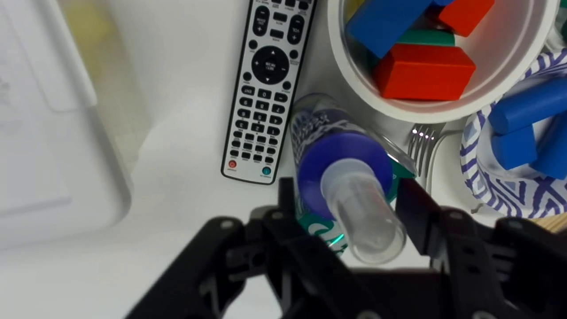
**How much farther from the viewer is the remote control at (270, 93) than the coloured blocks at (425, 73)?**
41 mm

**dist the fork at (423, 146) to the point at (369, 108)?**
68 mm

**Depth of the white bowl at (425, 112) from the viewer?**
242 mm

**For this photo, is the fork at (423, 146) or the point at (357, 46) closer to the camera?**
The point at (357, 46)

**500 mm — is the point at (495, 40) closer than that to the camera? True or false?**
True

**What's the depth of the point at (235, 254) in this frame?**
111 mm

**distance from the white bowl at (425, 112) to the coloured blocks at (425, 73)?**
29 mm

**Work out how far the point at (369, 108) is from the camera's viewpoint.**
296 mm

